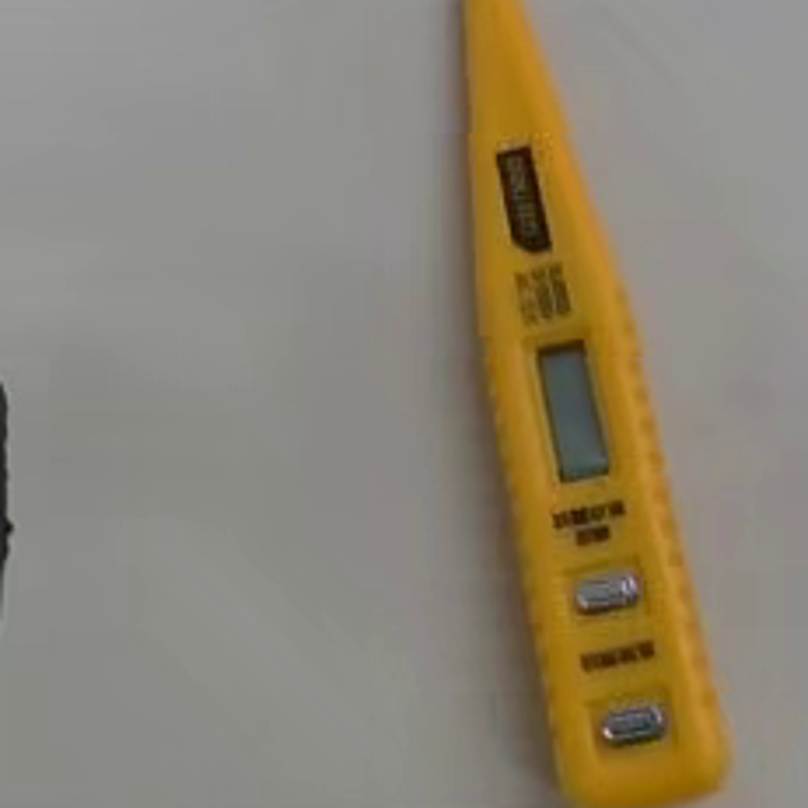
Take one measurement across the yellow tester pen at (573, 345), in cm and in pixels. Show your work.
Actual span ≈ 1.9 cm
Endpoints: (483, 366), (633, 332)
Span in the image = √((633 − 483)² + (366 − 332)²) = 154 px
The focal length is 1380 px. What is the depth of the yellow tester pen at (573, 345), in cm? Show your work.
Distance = focal length × actual span ÷ span in the image = 1380 × 1.9 ÷ 154 = 17.0 cm
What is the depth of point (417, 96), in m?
0.191
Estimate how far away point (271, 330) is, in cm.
17.8
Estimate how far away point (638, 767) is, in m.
0.151
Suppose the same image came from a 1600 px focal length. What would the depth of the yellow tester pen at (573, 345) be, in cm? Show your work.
Distance = focal length × actual span ÷ span in the image = 1600 × 1.9 ÷ 154 = 19.7 cm
